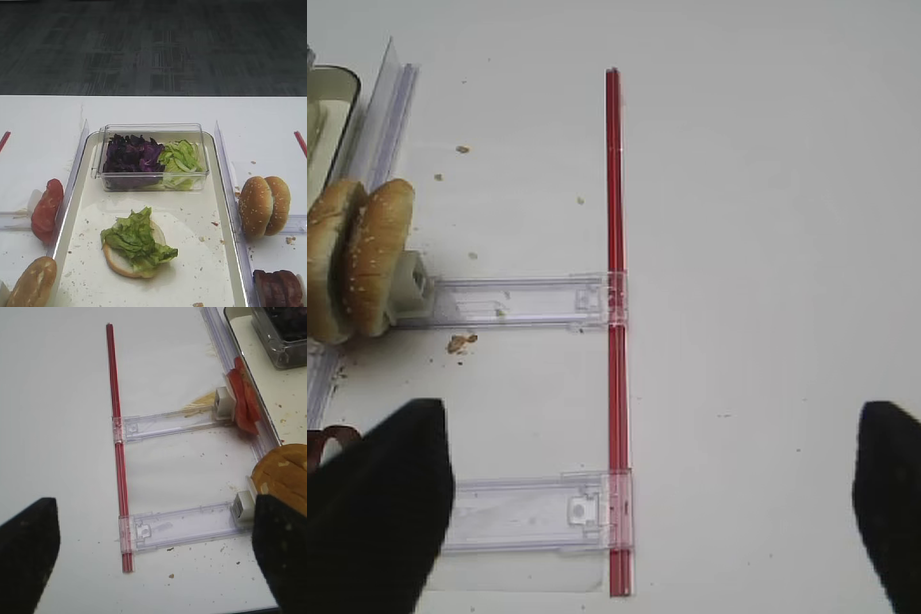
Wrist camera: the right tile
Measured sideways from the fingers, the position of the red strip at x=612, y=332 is 23 mm left.
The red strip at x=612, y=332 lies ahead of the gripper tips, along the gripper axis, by 257 mm.
